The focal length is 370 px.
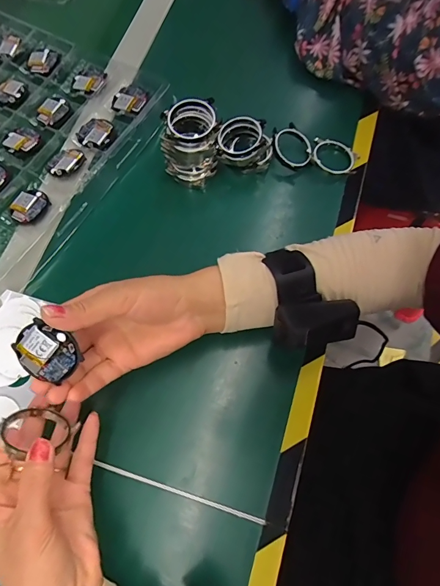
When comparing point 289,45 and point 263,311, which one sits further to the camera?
point 289,45

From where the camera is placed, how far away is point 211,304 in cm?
29.3

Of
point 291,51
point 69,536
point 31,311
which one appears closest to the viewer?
point 69,536

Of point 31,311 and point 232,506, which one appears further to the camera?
point 31,311

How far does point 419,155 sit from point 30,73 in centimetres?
58.4

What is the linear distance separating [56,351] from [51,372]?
16 millimetres

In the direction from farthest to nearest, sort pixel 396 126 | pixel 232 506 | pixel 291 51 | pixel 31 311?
pixel 396 126 > pixel 291 51 > pixel 31 311 > pixel 232 506

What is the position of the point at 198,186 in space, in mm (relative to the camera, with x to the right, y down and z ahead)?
(-24, -117, 408)

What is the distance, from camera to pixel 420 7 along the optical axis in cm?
39.0

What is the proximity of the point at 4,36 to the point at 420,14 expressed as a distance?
0.51 metres

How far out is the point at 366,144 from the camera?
0.48 meters

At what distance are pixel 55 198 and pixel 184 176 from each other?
14.1cm

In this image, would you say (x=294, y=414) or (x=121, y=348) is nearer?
(x=121, y=348)

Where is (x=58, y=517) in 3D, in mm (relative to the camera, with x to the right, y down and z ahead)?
(-112, 156, 257)

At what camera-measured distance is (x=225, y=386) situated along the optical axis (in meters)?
0.33

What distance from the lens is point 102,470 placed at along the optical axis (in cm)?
31.4

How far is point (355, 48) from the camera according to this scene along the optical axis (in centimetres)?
42.5

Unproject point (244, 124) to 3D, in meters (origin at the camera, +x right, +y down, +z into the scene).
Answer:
(0.026, -0.176, 0.388)

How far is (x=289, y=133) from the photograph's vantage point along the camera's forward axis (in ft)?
1.35

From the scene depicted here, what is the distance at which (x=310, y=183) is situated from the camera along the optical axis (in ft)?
1.35

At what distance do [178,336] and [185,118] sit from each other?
0.729 ft

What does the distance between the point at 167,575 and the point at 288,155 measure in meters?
0.41

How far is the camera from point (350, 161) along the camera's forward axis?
410mm
